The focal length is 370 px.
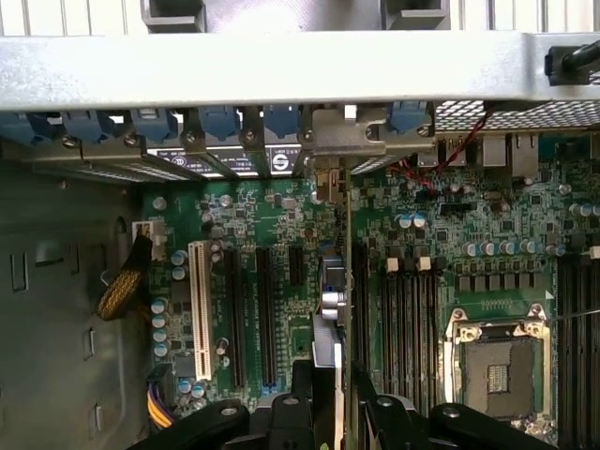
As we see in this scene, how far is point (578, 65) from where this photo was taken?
0.288ft

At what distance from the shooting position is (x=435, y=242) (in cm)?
24.5

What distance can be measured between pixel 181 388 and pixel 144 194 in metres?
0.125

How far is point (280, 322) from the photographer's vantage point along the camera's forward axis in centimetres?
24.2

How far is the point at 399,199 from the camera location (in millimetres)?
243

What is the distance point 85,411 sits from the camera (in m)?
0.171

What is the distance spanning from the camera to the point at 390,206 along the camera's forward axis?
0.243 metres

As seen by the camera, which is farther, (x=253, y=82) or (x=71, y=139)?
(x=71, y=139)

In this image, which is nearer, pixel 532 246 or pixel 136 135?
pixel 136 135

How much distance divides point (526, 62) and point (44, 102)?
0.114 metres

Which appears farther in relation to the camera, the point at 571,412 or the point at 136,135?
the point at 571,412

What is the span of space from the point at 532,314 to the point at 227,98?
25.8cm

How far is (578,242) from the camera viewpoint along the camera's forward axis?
247 mm

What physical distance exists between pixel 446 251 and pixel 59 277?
220 millimetres

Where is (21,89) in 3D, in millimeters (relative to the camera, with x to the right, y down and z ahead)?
(-62, -31, 82)

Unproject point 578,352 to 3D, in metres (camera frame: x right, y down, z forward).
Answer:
(0.193, 0.085, 0.252)

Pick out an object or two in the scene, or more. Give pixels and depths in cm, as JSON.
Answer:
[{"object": "motherboard", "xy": [422, 216], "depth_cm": 24.1}]

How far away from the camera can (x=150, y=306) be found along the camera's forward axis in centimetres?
23.6
